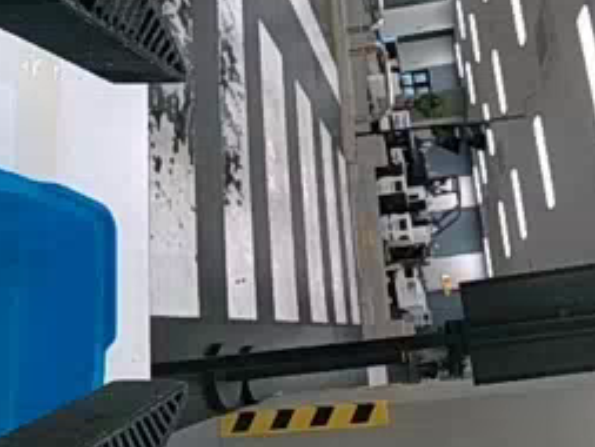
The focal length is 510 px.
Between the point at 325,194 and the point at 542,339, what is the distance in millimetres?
3805

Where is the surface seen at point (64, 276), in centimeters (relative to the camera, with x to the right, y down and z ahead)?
(-19.3, 4.5, 46.2)

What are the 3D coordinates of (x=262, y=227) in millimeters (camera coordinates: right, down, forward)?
(-212, 23, 3359)

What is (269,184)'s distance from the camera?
141.81 inches

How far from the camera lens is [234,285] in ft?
9.253

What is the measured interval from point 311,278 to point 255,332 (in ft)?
4.368

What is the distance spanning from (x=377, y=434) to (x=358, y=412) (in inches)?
4.86

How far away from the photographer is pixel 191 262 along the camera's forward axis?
2421 millimetres

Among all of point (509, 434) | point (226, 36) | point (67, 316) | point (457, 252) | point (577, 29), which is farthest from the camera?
point (457, 252)

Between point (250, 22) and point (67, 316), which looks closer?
point (67, 316)

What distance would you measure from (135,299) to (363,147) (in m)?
6.603

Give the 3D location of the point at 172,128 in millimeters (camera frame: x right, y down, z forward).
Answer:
(-547, -429, 2408)

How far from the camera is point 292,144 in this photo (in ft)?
14.053

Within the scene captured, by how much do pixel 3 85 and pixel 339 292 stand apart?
4.922 meters

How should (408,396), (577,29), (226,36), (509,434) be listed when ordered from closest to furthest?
(509,434) → (408,396) → (226,36) → (577,29)

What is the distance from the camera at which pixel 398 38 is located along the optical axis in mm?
7042

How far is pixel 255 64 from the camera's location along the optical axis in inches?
142.65

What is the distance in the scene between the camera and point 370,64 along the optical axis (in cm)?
702.6

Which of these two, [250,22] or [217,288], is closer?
[217,288]

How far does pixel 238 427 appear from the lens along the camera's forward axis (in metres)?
2.433

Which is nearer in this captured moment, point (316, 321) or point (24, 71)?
point (24, 71)

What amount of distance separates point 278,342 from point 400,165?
13.559ft

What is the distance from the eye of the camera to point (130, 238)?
2.089ft
